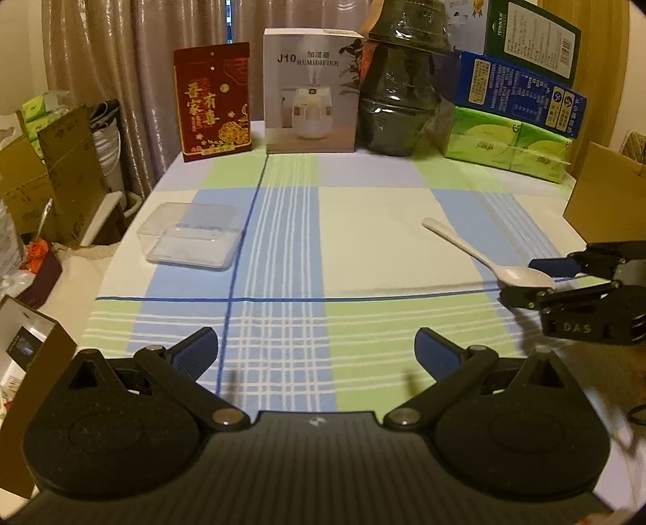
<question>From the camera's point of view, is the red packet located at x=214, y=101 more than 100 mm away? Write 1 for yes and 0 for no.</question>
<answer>1</answer>
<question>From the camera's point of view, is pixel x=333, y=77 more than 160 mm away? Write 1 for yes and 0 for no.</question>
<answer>1</answer>
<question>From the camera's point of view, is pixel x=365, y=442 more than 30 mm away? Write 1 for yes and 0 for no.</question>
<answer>1</answer>
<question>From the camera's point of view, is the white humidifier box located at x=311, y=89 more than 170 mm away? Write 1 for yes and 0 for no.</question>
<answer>1</answer>
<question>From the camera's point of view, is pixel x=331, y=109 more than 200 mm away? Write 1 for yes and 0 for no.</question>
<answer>1</answer>
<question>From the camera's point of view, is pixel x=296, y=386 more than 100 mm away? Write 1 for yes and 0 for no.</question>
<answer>1</answer>
